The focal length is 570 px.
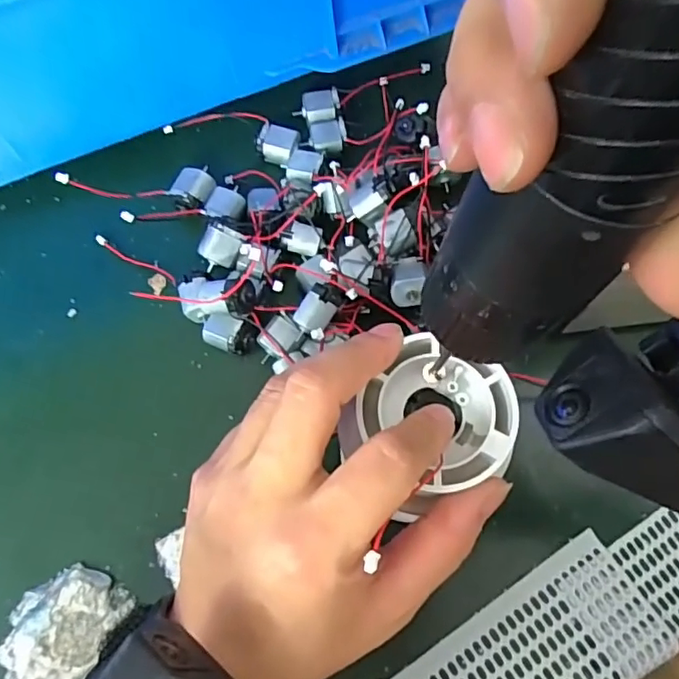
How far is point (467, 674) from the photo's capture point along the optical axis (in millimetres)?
240

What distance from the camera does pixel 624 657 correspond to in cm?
23.6

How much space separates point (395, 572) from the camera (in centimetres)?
17.9

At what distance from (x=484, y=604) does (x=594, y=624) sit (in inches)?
1.80

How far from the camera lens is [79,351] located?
0.952 feet

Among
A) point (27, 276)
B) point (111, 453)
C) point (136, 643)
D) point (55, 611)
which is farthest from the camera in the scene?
point (27, 276)

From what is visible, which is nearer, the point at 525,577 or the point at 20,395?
the point at 525,577

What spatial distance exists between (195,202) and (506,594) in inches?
9.46

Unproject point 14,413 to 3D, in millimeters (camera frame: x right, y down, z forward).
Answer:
(-158, 36, 279)

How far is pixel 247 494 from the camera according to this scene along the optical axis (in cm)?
16.9

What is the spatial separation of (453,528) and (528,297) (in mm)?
89

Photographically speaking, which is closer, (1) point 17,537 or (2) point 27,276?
(1) point 17,537

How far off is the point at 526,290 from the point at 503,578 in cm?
17.6

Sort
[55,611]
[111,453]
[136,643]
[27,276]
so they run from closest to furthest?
[136,643], [55,611], [111,453], [27,276]

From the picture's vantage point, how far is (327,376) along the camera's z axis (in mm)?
169

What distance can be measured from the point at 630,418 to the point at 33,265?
29.4 centimetres

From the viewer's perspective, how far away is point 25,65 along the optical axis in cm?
25.7

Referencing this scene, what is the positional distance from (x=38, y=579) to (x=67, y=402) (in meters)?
0.080

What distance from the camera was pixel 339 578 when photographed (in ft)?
0.513

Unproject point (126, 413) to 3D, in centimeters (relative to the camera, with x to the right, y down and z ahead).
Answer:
(-10.4, 3.6, 28.1)

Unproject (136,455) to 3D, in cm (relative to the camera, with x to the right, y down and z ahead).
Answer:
(-9.8, 5.6, 27.6)

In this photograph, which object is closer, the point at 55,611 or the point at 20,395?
the point at 55,611

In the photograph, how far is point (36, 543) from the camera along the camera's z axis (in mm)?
262
